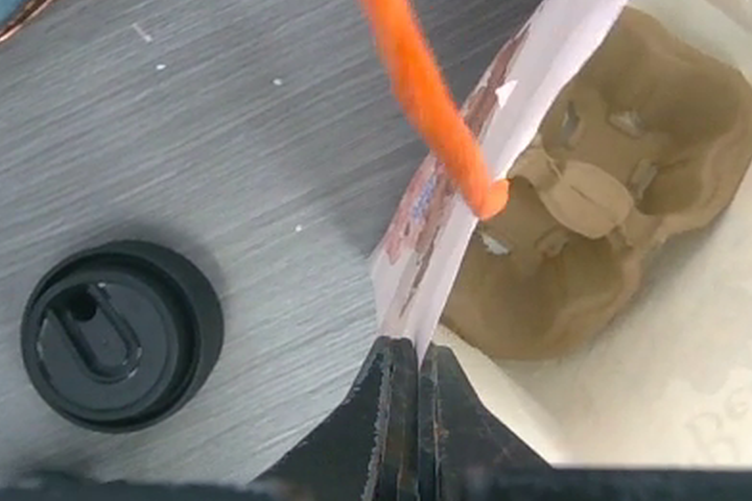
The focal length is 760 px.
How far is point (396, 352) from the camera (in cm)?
13.3
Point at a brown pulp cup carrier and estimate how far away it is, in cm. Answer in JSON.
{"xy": [641, 154], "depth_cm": 36.1}
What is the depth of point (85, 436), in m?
0.394
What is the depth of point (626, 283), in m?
0.351
